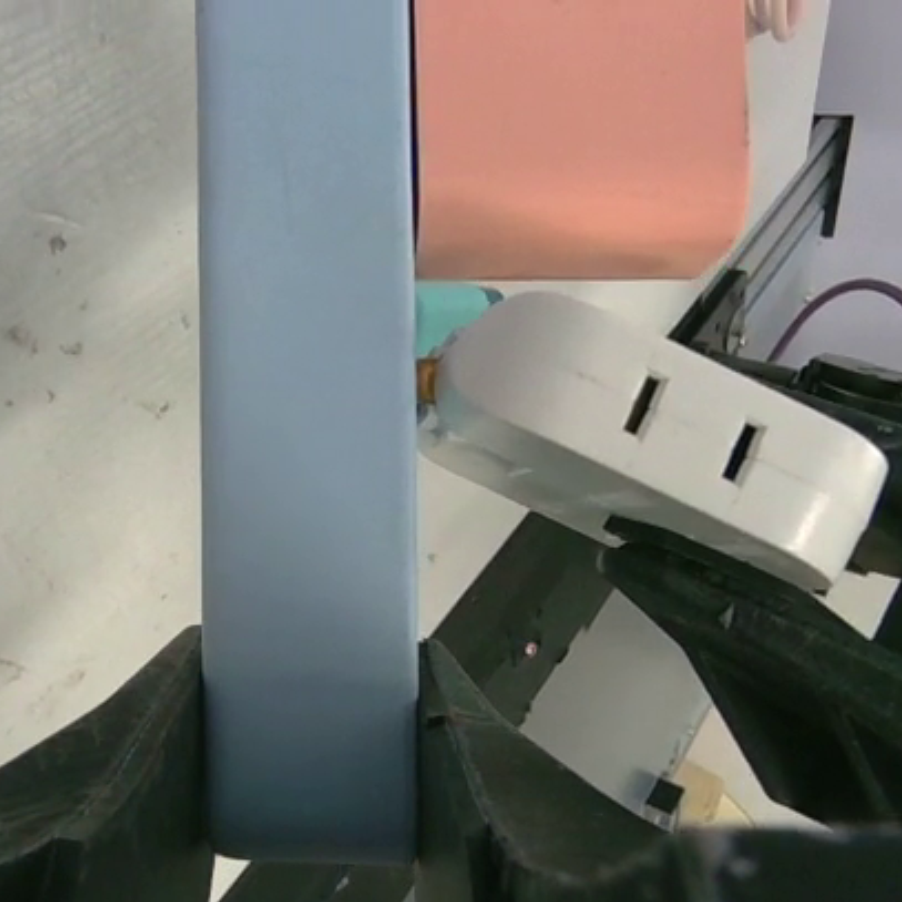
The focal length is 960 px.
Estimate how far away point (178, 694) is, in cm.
11.4
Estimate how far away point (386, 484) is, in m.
0.117
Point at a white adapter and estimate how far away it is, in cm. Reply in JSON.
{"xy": [586, 419], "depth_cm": 11.0}
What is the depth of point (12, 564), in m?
0.211
